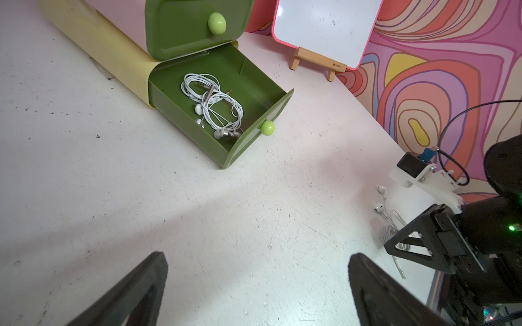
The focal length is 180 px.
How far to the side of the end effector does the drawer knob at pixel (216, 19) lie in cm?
left by 5.7
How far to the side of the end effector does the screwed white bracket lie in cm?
right by 25.0
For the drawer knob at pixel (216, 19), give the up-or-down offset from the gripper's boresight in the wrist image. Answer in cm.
up by 13.2
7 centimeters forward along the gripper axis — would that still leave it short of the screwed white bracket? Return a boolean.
True
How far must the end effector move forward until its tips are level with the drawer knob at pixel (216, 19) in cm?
21.8
